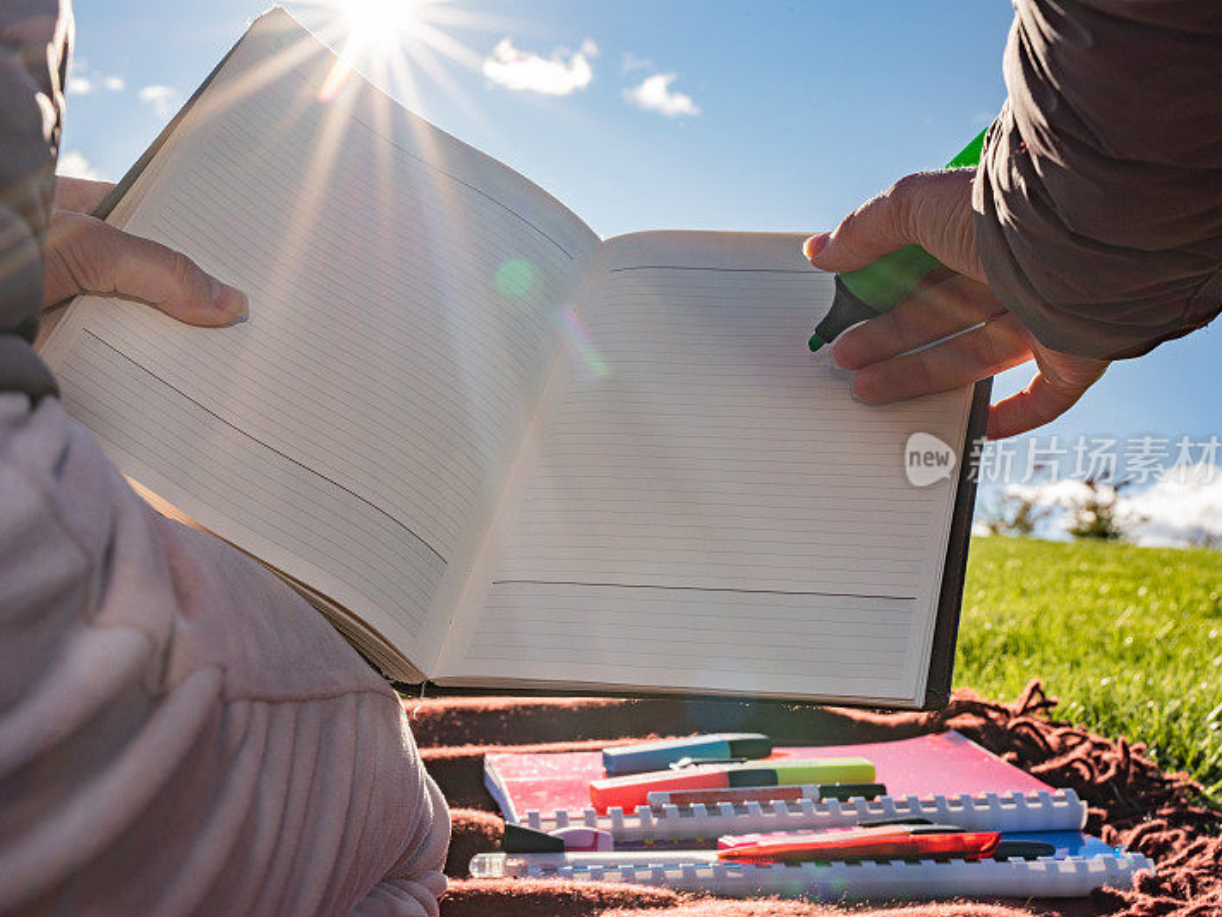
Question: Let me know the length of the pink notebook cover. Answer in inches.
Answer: 8.6

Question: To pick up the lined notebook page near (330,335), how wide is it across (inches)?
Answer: 6.8

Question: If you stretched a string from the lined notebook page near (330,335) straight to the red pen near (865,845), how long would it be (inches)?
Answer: 9.4

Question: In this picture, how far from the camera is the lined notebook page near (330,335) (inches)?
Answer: 18.0

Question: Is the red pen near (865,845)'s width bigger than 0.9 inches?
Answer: no

